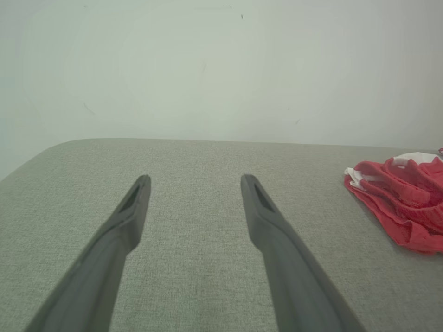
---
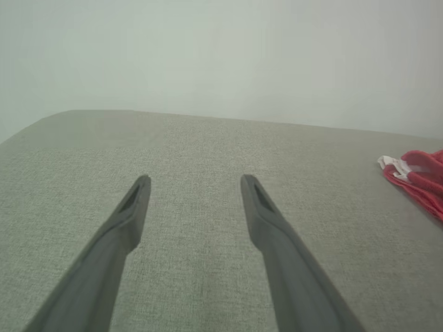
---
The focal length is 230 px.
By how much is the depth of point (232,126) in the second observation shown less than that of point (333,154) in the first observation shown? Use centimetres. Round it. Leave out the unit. 7
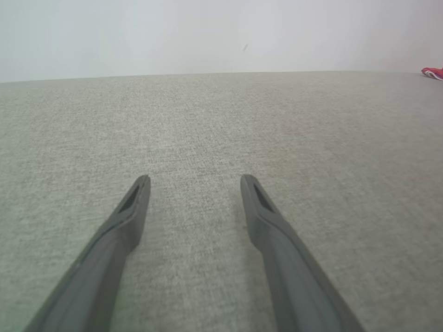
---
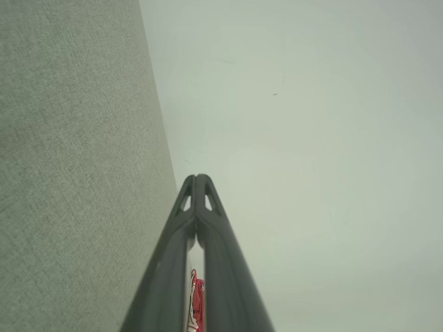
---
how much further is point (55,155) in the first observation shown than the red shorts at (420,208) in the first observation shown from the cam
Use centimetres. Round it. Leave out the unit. 14
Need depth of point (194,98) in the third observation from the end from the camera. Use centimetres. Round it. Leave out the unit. 59
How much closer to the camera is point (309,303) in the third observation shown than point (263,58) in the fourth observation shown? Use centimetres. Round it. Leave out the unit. 39
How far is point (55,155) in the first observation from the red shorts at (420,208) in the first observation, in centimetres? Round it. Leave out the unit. 54
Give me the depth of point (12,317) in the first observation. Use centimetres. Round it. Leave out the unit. 15
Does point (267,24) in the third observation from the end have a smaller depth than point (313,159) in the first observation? no
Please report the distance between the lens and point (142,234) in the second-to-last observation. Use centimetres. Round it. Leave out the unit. 9
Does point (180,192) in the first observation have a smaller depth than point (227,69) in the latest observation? yes
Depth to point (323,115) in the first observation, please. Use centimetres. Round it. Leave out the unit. 67
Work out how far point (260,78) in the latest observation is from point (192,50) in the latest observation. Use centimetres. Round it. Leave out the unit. 15
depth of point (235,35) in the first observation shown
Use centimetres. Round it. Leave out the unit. 56
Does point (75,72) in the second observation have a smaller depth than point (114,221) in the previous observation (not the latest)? no
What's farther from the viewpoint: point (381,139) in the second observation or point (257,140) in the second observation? point (381,139) in the second observation
